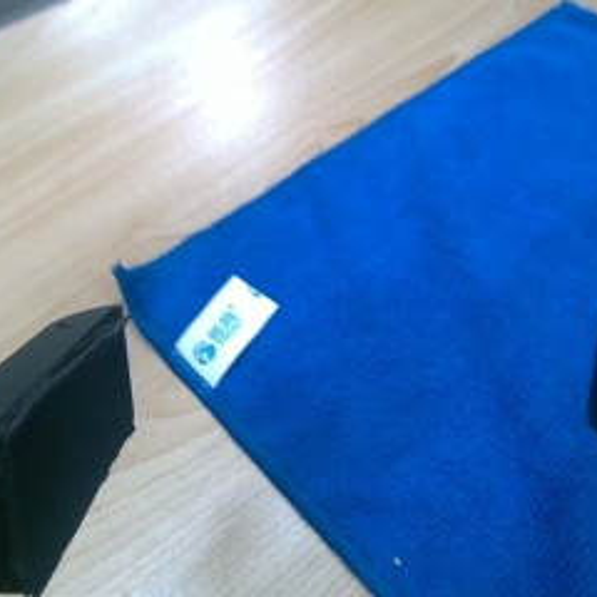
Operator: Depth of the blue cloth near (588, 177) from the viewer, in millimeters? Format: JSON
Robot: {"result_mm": 230}
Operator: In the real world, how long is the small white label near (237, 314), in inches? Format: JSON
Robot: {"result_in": 1.4}
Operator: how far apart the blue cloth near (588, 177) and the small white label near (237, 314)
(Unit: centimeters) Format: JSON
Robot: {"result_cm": 16.0}
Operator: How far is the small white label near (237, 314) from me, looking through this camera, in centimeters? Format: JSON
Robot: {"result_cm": 19.4}
